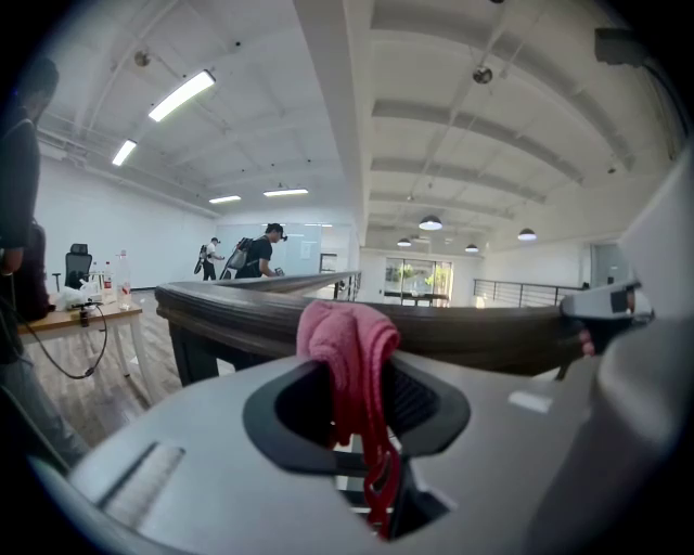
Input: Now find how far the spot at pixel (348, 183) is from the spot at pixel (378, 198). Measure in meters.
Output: Somewhere around 3.32m.
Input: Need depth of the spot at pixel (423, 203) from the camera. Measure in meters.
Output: About 4.61m.
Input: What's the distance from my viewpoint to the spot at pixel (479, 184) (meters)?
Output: Roughly 3.16m from the viewpoint.
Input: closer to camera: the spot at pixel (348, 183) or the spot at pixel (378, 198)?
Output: The spot at pixel (348, 183) is nearer the lens.
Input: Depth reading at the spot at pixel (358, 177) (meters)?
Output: It's about 1.75m away.
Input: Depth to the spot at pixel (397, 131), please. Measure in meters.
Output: Its depth is about 2.49m.
